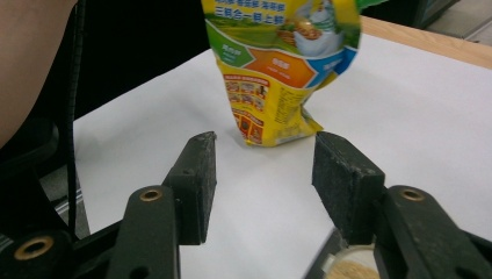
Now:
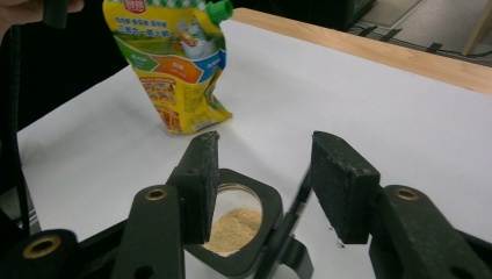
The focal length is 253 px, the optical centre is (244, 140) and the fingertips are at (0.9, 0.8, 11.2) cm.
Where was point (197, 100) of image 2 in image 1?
[294, 109]
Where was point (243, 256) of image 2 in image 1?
out of view
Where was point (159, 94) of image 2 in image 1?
[243, 97]
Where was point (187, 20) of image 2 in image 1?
[314, 3]
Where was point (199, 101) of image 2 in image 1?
[294, 111]
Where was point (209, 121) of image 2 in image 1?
[297, 135]
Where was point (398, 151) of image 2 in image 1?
out of view
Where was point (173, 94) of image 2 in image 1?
[262, 99]
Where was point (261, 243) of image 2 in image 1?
out of view
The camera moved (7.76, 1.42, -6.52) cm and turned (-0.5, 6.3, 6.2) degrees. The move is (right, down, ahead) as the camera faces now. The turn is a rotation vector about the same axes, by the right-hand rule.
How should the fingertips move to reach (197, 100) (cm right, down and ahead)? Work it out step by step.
Same point in image 1: (294, 109)
Lens distortion: small
With the camera's turn undone = (294, 109) rotated by (0.5, -6.3, -6.2) degrees = (262, 104)
Disparity in x = 262 - 197 = 65 px
Pixels from centre = 262 - 244 = 18 px
Depth = (focal length * move right - pixels from centre * move ahead) / disparity = (253 * 7.76 - 18 * (-6.52)) / 65 = (1963.28 - (-117.36)) / 65 = 2080.64 / 65 = 32.0 cm
Right of the camera = (x - centre x) * depth / focal length = (197 - 244) * 32.0 / 253 = -5.9 cm
Down from the camera = (y - centre y) * depth / focal length = (100 - 140) * 32.0 / 253 = -5.1 cm
Offset = (right, down, depth) - fingertips = (-5.9, -5.1, 32.0) - (0.9, 0.8, 11.2) = (-6.8, -5.9, 20.8) cm
Between the fingers? no
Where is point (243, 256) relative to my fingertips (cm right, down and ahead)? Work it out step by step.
Same point in image 1: out of view, so can't triangulate
Depth: about 16.8 cm
Right of the camera = (x - centre x) * depth / focal length = (243 - 244) * 16.8 / 253 = -0.1 cm
Down from the camera = (y - centre y) * depth / focal length = (256 - 140) * 16.8 / 253 = 7.7 cm
Offset = (right, down, depth) - fingertips = (-0.1, 7.7, 16.8) - (0.9, 0.8, 11.2) = (-1.0, 6.9, 5.6) cm
Between the fingers? no
